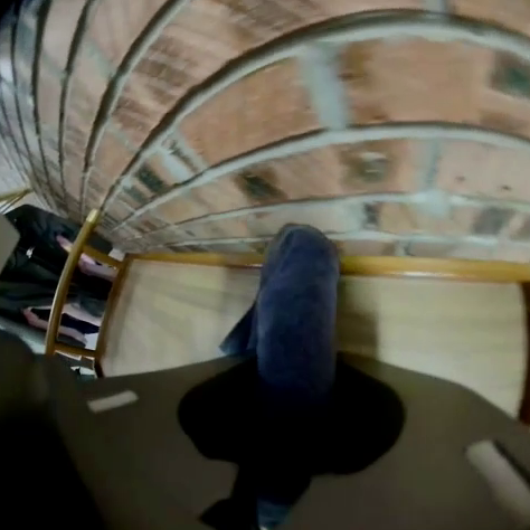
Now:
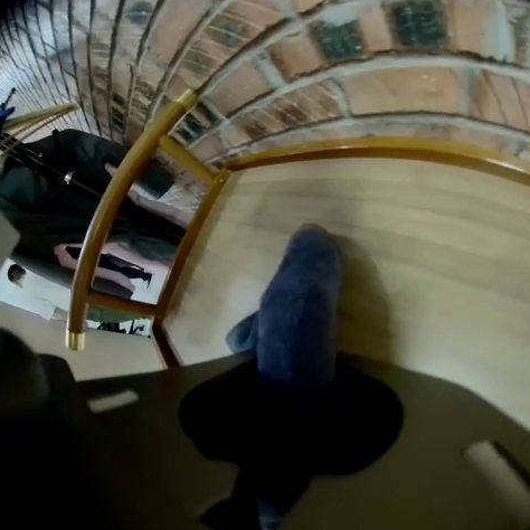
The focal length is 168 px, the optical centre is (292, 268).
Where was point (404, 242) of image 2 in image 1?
[158, 313]
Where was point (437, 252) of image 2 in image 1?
[164, 318]
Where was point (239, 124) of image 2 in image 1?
[130, 226]
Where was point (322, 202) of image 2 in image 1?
[146, 291]
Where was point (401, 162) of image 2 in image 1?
[170, 265]
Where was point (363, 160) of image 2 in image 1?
[161, 264]
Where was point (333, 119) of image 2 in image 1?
[166, 226]
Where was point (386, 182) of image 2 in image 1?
[162, 280]
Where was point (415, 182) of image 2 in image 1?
[169, 279]
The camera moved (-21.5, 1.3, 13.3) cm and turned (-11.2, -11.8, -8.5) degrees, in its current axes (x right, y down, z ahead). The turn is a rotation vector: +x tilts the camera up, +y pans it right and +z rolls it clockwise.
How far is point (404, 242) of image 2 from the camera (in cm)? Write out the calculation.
Match in image 1: (158, 313)
Lens distortion: too large to triangulate
Depth ~ 9.6 cm
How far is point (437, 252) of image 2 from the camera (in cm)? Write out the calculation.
Match in image 1: (164, 318)
Lens distortion: too large to triangulate
Depth ~ 8.4 cm
